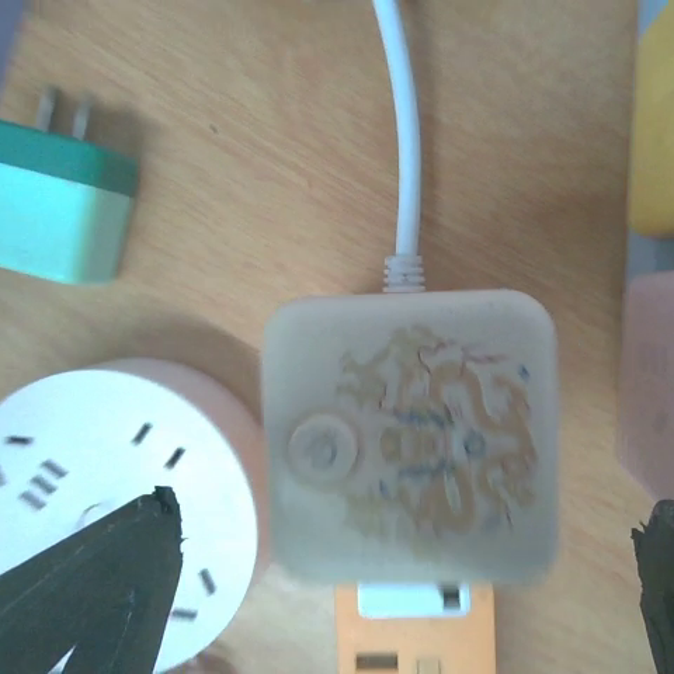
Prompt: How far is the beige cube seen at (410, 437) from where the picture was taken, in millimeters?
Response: approximately 102 millimeters

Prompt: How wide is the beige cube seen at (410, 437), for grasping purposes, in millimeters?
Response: approximately 55 millimeters

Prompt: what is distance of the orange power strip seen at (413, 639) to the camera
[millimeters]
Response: approximately 167 millimeters

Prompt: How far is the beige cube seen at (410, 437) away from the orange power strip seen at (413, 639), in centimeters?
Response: approximately 9.8 centimeters

